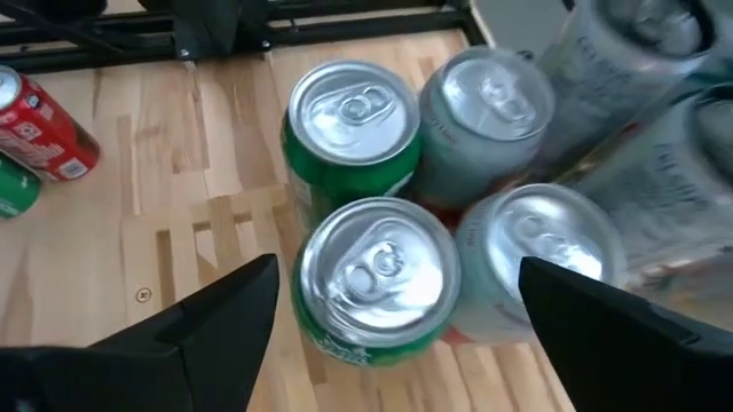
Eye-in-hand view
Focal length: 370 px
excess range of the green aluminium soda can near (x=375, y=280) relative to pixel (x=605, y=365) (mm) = 50
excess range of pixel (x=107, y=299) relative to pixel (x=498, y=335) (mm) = 225
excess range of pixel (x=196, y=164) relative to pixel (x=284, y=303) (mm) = 213
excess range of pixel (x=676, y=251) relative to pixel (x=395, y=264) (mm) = 27
